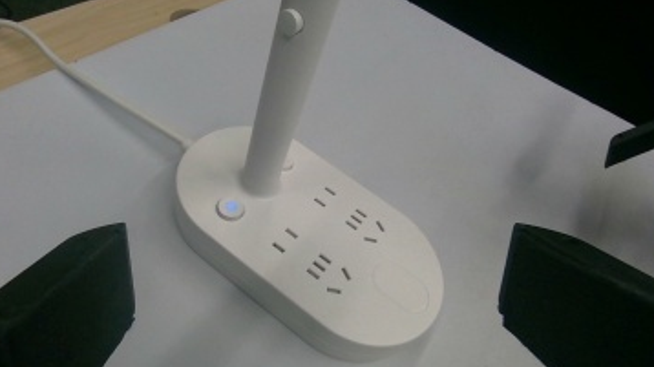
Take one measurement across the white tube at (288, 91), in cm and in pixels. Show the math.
Physical span ≈ 1.9 cm
Edges: (263, 83), (303, 96)
Span in the image = sqrt((303 - 263)^2 + (96 - 83)^2) = 42 px
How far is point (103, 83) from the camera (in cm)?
30.8
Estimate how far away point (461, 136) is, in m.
0.371
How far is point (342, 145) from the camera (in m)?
0.328
